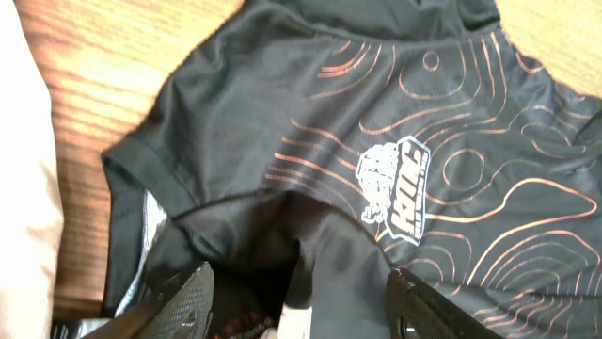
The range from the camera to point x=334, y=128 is 20.8 centimetres.
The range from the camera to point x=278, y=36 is 20.2 centimetres.
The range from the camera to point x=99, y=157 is 16.2 centimetres.
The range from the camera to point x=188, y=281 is 7.8 centimetres.
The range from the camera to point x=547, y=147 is 27.4 centimetres.
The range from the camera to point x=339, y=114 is 21.0 centimetres.
